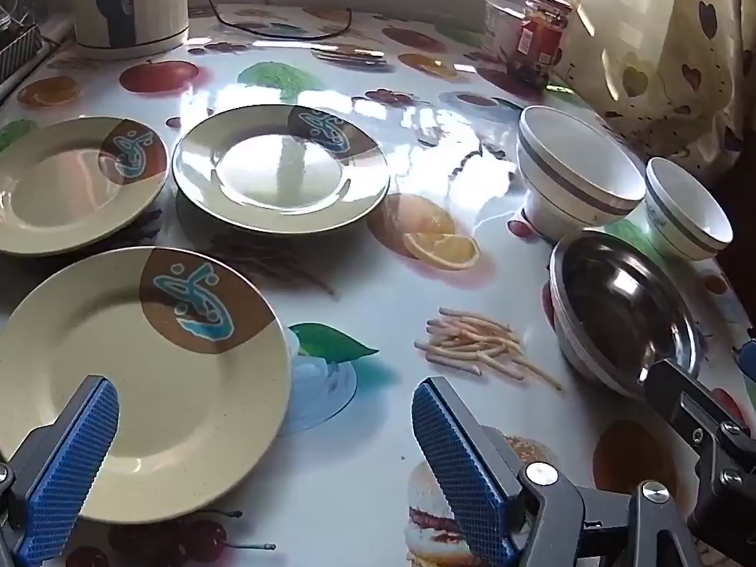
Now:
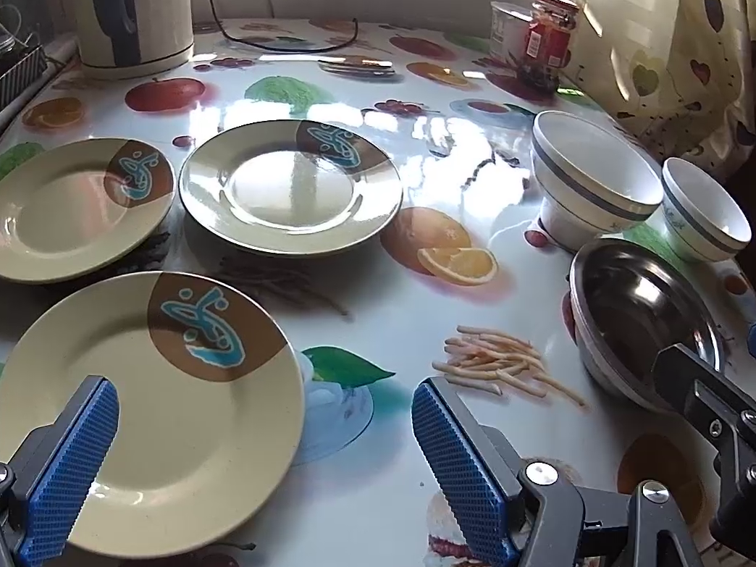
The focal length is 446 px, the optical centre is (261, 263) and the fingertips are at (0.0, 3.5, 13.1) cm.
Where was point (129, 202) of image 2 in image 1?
[122, 179]
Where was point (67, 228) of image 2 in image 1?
[62, 203]
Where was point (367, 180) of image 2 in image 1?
[355, 165]
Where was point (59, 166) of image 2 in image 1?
[54, 143]
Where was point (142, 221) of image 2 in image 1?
[135, 198]
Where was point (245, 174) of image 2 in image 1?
[236, 156]
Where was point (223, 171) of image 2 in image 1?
[215, 152]
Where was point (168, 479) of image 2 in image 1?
[157, 446]
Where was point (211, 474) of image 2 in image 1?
[199, 443]
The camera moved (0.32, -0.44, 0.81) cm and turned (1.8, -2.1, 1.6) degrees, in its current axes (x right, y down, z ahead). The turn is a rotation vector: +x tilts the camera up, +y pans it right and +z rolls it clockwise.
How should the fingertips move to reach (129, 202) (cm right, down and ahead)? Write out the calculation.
Same point in image 1: (122, 179)
Lens distortion: too large to triangulate
Depth by eye ≈ 28.9 cm
Right of the camera ≈ -8.9 cm
Down from the camera ≈ -4.1 cm
From the fingertips = (right, down, depth) - fingertips = (-8.9, -4.1, 28.9) - (0.0, 3.5, 13.1) = (-8.9, -7.6, 15.8) cm
Would closing now pinch that exact spot? no
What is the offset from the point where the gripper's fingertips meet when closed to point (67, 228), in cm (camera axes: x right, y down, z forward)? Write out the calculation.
Same point in image 1: (62, 203)
Lens distortion: too large to triangulate
Depth by eye ≈ 27.4 cm
Right of the camera ≈ -12.8 cm
Down from the camera ≈ -2.3 cm
From the fingertips = (right, down, depth) - fingertips = (-12.8, -2.3, 27.4) - (0.0, 3.5, 13.1) = (-12.8, -5.8, 14.3) cm
Would closing now pinch that exact spot? no
